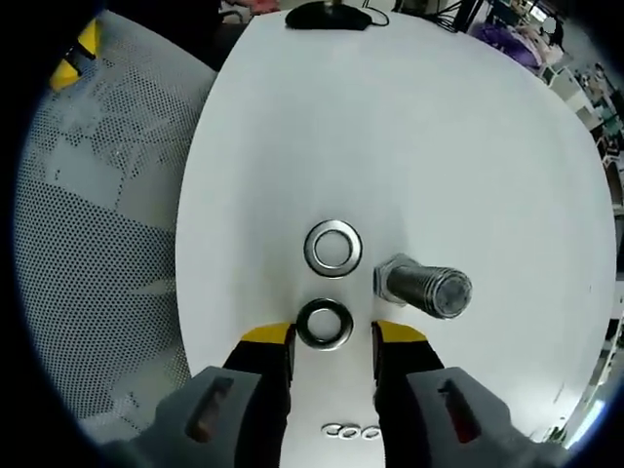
<question>For the washer at (338, 270), is its width over 7cm? Write 1 for yes and 0 for no.</question>
<answer>0</answer>
<question>Report the depth value at the washer at (338, 270).</question>
<answer>13.0cm</answer>
